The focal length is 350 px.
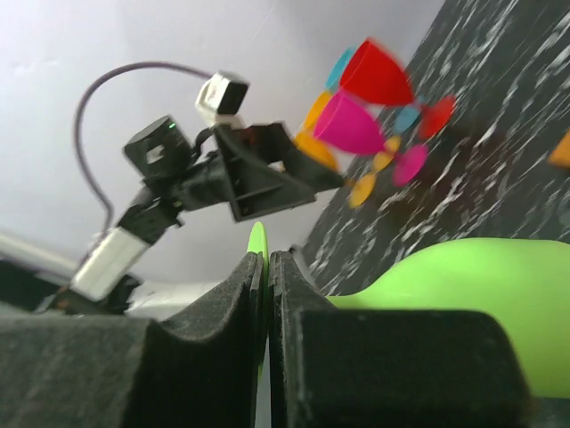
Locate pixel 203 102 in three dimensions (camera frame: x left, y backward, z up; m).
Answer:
(0.094, -0.398, 0.131)

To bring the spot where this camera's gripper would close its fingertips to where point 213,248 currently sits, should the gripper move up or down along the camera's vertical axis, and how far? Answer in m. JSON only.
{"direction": "down", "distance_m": 0.061}

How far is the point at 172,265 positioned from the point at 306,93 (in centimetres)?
53.5

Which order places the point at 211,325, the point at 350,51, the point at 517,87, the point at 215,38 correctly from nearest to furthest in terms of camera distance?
the point at 211,325
the point at 517,87
the point at 350,51
the point at 215,38

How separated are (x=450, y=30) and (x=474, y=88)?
25.3 cm

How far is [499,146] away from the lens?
0.427 m

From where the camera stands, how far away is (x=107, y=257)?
518 mm

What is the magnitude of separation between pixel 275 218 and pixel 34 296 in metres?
0.642

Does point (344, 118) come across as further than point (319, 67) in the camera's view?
No

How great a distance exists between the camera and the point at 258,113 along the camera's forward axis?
2.637 ft

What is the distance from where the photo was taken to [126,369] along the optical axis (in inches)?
1.24

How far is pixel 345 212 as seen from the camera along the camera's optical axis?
0.745 metres

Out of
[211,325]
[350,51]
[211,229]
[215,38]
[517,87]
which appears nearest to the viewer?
[211,325]

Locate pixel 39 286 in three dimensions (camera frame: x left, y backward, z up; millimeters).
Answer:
(618, -871, -174)

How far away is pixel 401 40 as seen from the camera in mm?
800

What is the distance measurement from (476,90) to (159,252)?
749 mm

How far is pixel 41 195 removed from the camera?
79.0 cm

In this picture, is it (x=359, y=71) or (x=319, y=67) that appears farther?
(x=319, y=67)

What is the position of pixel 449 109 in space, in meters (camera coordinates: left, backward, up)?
(-0.268, -0.570, 0.177)

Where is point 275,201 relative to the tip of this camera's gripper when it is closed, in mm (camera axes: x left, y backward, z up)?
(2, -205, 33)

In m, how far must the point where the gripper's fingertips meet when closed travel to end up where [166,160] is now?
0.301

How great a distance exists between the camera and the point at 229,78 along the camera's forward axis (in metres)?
0.377

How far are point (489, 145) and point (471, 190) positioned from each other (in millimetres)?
64

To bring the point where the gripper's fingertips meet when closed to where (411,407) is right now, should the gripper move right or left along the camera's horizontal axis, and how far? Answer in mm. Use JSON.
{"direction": "right", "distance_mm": 18}

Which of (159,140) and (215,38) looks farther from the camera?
(215,38)

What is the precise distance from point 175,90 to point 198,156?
42.1cm

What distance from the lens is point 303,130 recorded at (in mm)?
662
